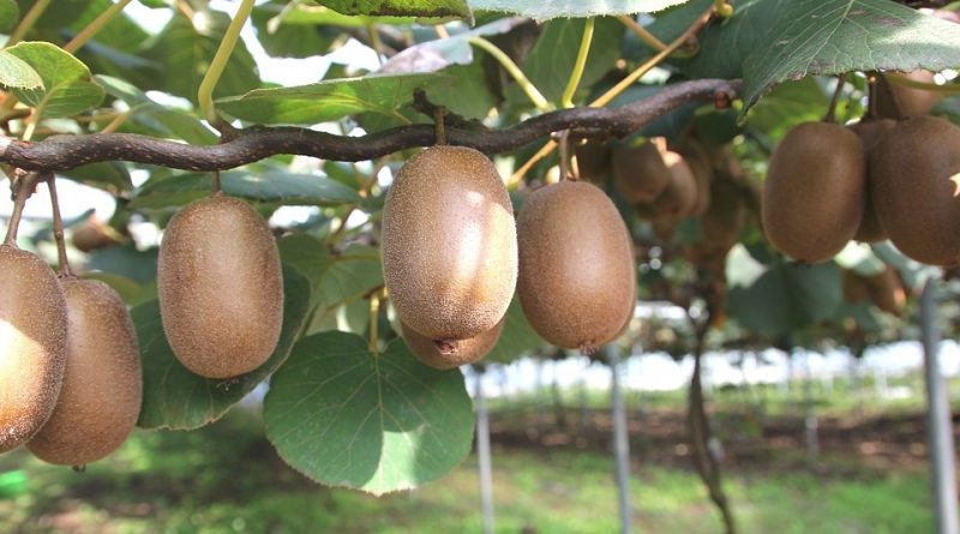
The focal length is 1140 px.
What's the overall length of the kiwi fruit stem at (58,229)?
Around 3.8 centimetres long.

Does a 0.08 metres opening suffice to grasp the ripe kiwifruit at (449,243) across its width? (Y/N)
Y.

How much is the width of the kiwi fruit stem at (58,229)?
My estimate is 0.4 centimetres.

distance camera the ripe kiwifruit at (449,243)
Depth: 38.5 centimetres.

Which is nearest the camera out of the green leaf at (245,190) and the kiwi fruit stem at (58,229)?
The kiwi fruit stem is the nearer one.

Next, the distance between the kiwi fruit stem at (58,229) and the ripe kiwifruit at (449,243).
Straight line: 14.6 centimetres.

